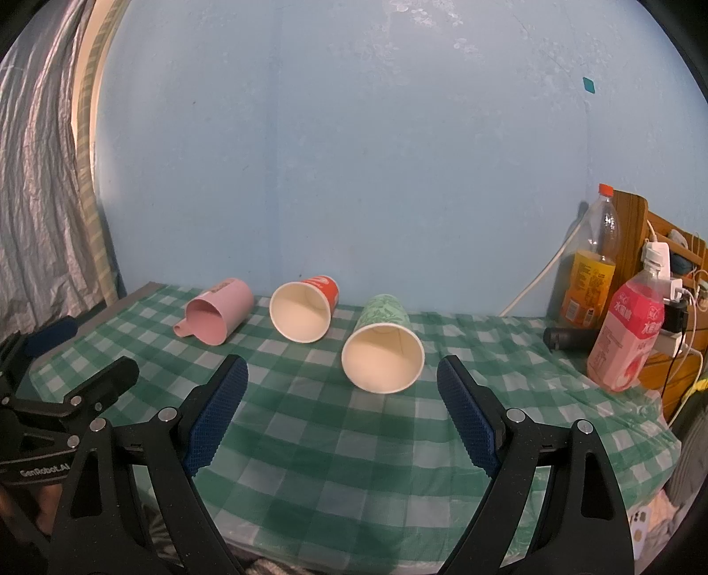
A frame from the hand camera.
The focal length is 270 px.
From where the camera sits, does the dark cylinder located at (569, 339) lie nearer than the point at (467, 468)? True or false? False
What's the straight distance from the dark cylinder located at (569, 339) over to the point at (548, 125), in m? Roughly 0.348 m
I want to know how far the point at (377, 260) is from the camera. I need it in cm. Roughly 44.5 cm
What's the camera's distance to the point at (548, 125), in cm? Roughly 29.3 cm
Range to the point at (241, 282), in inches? Roughly 15.8 in
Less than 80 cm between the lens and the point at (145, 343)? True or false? True
